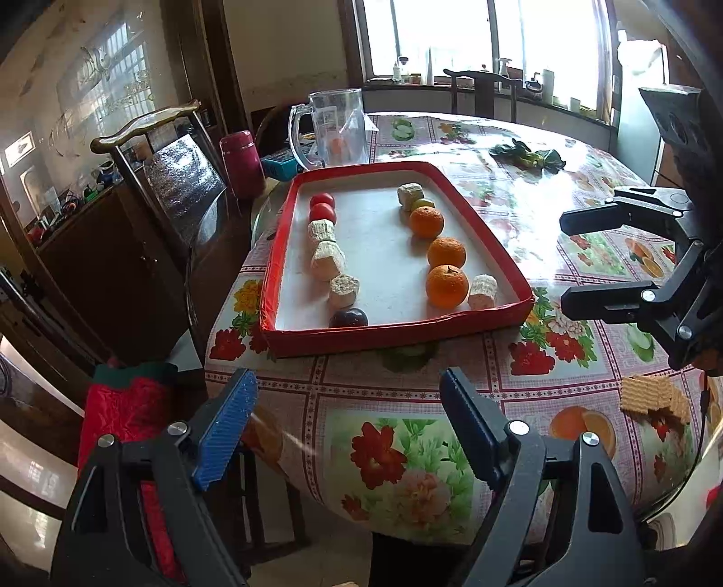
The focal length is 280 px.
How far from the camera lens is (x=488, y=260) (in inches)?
9.53

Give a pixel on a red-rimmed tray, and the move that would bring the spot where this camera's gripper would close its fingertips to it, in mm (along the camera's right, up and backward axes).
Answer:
(398, 336), offset (34, 8, -51)

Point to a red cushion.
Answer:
(131, 406)

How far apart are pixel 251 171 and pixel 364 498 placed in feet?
1.746

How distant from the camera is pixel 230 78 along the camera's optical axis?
1.231 metres

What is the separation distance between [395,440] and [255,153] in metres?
0.524

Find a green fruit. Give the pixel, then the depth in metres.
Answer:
[423, 203], 0.297 metres

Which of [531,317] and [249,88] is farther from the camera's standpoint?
[249,88]

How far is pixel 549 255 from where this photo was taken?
248 millimetres

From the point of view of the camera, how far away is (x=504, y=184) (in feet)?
1.225

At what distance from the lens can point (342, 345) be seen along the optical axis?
0.186 metres

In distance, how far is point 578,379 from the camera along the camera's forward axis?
0.491 ft

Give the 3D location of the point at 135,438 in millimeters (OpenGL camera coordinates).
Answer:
(-375, -251, -337)

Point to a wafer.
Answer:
[651,397]

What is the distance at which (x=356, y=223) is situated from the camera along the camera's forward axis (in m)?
0.320

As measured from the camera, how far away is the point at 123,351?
87.3cm

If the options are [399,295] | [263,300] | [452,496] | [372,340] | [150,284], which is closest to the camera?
[452,496]

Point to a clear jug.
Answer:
[337, 128]

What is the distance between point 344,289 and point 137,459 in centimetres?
18.3

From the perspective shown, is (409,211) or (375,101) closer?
(409,211)

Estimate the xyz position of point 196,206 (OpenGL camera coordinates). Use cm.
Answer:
(-40.4, 24.2, -64.0)

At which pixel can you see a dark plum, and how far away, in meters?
(348, 317), 0.195 meters

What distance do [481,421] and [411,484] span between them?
3.62 inches
